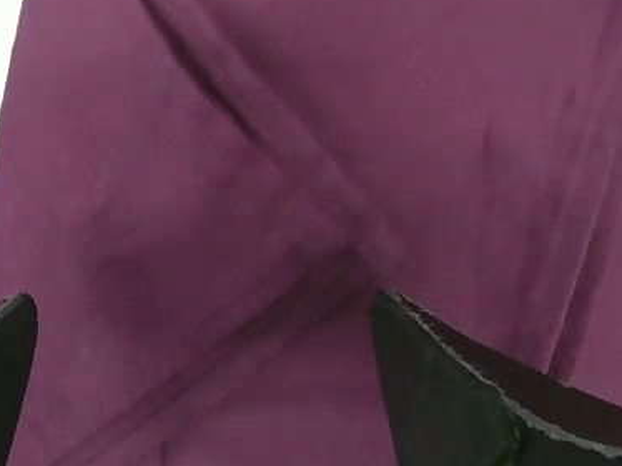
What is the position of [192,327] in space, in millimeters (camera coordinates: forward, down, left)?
(189, 27, 35)

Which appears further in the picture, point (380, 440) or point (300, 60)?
point (380, 440)

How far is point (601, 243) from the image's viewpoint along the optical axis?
0.173 meters

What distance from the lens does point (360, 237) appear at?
0.176m

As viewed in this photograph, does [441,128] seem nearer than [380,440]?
Yes

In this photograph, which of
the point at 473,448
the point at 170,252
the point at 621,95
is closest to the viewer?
the point at 473,448

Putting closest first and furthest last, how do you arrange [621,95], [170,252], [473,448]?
[473,448] < [621,95] < [170,252]

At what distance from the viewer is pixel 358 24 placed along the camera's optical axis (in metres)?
0.164

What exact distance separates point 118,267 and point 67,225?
20 mm

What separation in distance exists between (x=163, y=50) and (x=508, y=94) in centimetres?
9.0

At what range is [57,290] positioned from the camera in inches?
7.48

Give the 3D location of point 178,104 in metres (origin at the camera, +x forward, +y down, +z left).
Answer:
(0.173, -0.035, 0.036)

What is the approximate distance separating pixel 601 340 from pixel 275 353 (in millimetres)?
86

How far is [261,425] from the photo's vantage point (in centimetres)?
19.4

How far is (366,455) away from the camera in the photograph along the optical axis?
193 mm

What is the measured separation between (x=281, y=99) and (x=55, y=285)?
88 millimetres

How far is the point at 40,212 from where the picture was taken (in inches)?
7.25

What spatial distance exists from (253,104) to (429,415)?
3.59 inches

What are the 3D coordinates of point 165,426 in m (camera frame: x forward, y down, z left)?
(0.197, 0.059, 0.045)

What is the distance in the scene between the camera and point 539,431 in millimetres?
77

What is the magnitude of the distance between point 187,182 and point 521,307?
0.095 metres

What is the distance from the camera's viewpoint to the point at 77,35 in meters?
0.171
